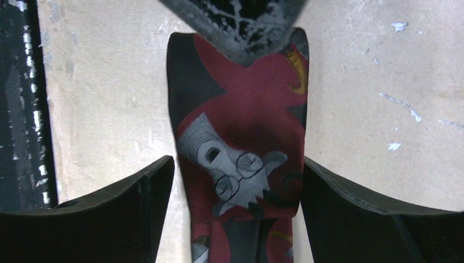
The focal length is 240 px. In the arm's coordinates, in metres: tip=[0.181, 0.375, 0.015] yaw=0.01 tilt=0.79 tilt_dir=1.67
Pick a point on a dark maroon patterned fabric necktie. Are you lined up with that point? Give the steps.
Dark maroon patterned fabric necktie: at (237, 104)
Going straight down, the gripper lands at: (233, 159)
Error right in the image: about 0.007 m
Error up in the image: about 0.034 m
Image right, in the arm's axes = (cos(yaw), sin(yaw)) = (cos(0.01), sin(0.01)) = (1.000, 0.010)
Image up, in the arm's axes = (-sin(yaw), cos(yaw)) = (-0.010, 1.000)
Move = error right * image right + error up * image up = 0.007 * (1.000, 0.010) + 0.034 * (-0.010, 1.000) = (0.007, 0.034) m
New position = tip + move = (0.181, 0.375) + (0.007, 0.034) = (0.188, 0.409) m
Distance to move = sqrt(0.007^2 + 0.034^2) = 0.035 m
Lined up (within 0.02 m)? 0.035 >= 0.02, so no
